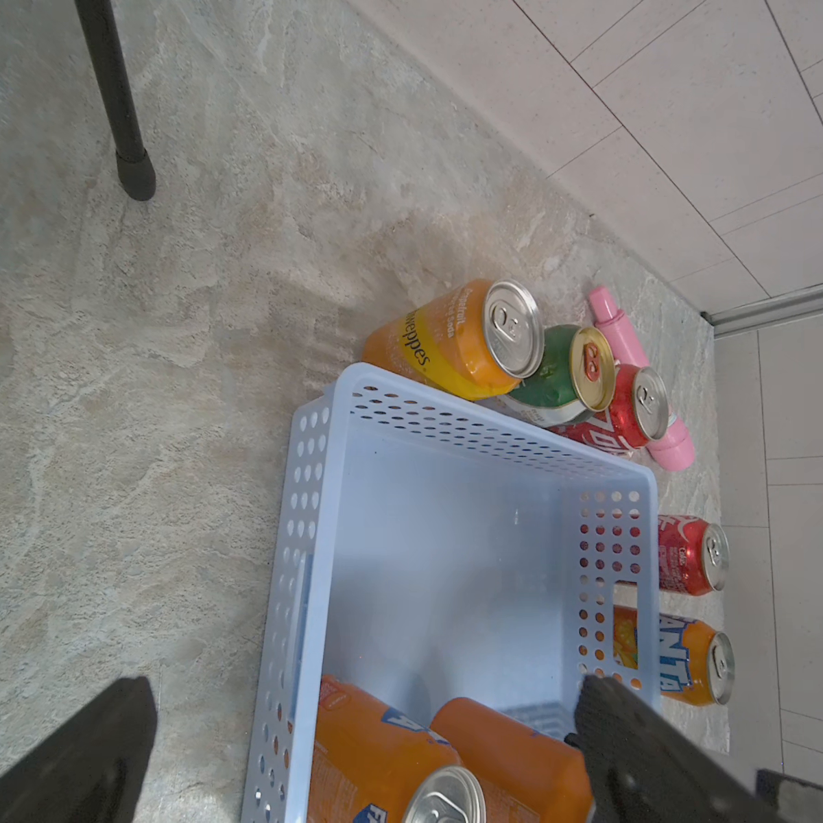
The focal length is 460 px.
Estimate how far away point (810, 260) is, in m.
0.609
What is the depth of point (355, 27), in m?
0.363
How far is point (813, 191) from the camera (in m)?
0.507
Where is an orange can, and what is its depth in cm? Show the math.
Location: (466, 344)
Edge pixels: (434, 300), (483, 398)
Size in the image = sqrt((483 - 434)^2 + (398 - 300)^2) = 110 px
Physical size ≈ 6.1 cm
Distance from the camera = focal length * physical size / size in the image = 460 * 6.1 / 110 = 25.5 cm
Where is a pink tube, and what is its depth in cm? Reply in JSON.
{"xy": [613, 318], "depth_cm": 50.6}
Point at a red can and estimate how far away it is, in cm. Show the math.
Location: (631, 424)
Edge pixels: (591, 445), (662, 381)
Size in the image = sqrt((662 - 591)^2 + (445 - 381)^2) = 96 px
Physical size ≈ 7.2 cm
Distance from the camera = focal length * physical size / size in the image = 460 * 7.2 / 96 = 34.5 cm
